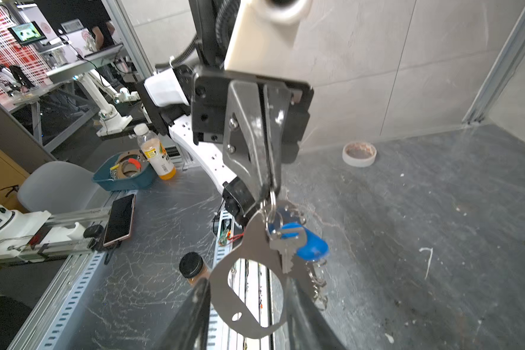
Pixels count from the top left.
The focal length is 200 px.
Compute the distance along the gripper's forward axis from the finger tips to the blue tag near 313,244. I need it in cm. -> 2.9 centimetres
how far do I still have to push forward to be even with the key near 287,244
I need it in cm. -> 2.7 centimetres
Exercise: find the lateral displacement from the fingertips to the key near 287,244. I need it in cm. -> 2.5 centimetres right
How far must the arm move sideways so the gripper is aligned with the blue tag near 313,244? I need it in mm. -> 42 millimetres right
